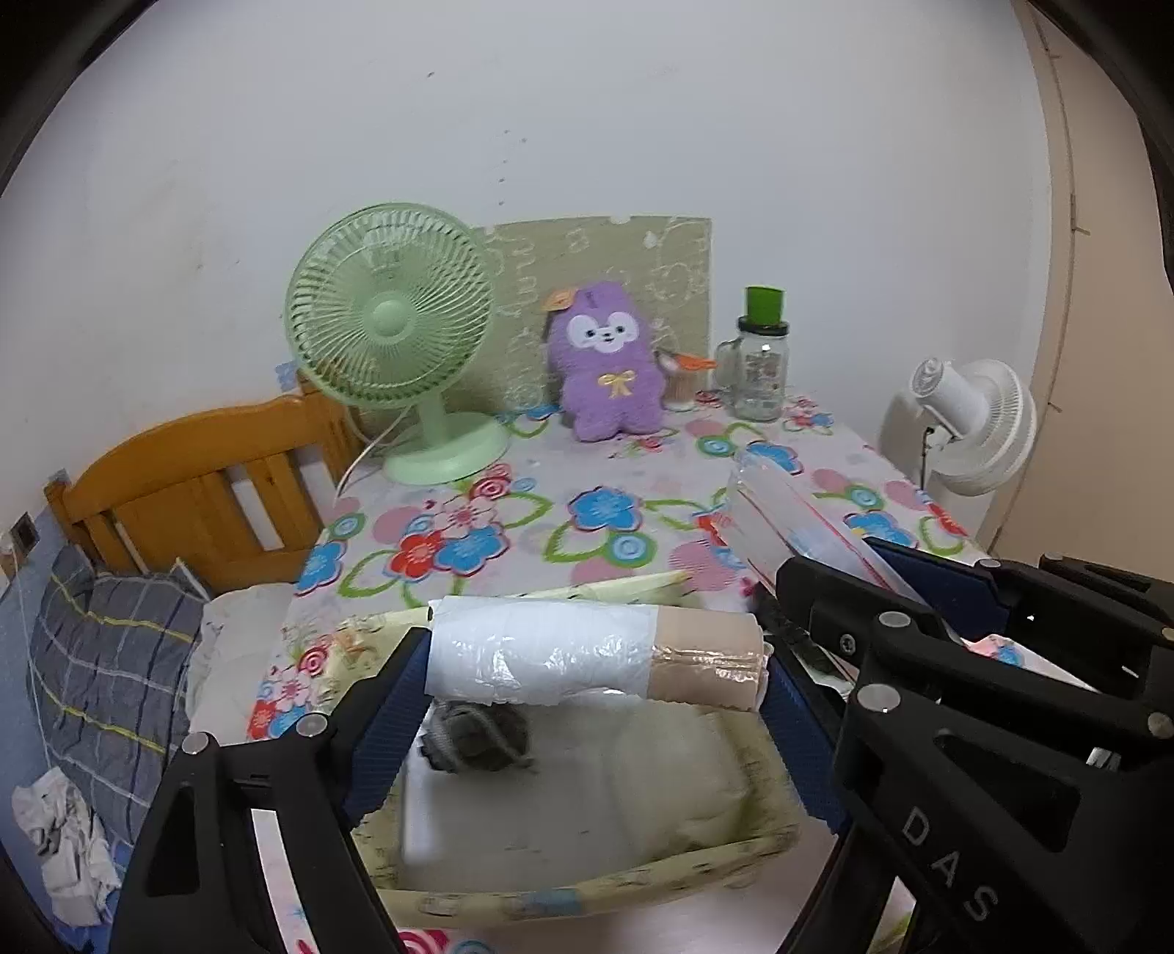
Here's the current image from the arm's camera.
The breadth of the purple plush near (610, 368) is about 130mm.
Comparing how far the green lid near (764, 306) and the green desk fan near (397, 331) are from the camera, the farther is the green lid.
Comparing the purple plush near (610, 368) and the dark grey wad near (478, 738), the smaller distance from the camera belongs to the dark grey wad.
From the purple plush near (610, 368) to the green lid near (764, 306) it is 223mm.
